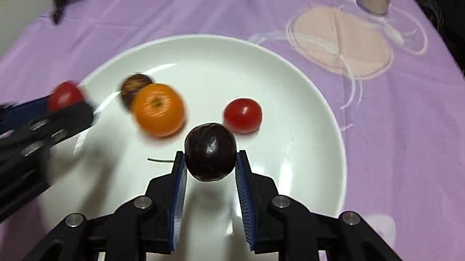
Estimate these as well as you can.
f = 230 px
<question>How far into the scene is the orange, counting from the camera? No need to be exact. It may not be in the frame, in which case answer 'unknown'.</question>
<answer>It's 0.18m away.</answer>
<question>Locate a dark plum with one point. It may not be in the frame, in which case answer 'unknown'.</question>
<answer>(210, 157)</answer>
